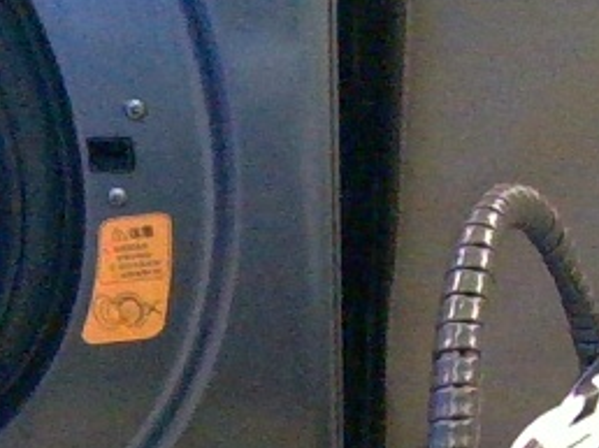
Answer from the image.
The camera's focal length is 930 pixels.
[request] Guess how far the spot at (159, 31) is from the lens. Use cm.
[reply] 34.6
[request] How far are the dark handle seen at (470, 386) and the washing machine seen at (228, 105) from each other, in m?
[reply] 0.188
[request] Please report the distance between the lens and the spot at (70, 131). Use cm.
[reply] 36.8
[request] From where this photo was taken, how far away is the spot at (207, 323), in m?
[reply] 0.398
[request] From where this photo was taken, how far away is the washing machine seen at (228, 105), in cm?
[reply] 35.6
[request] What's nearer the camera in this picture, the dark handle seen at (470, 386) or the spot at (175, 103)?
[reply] dark handle seen at (470, 386)
